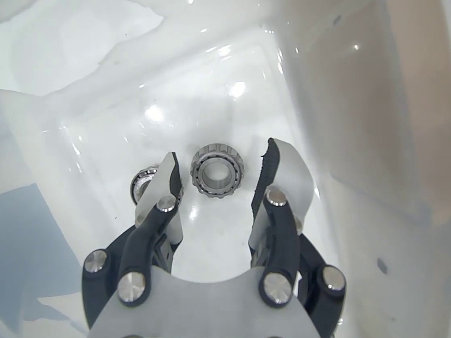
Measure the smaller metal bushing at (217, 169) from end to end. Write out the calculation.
True size ≈ 3.8 cm
Edge pixels: (217, 143), (217, 197)
Size in pixels = 197 − 143 = 54 px
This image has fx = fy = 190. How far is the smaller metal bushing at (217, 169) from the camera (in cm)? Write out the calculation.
Depth = focal length × true size ÷ size in pixels = 190 × 3.8 ÷ 54 = 13.4 cm
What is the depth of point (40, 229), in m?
0.445
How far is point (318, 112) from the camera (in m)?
0.115
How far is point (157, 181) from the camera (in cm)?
10.1
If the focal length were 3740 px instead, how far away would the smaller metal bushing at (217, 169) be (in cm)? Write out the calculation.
Depth = focal length × true size ÷ size in pixels = 3740 × 3.8 ÷ 54 = 263.2 cm
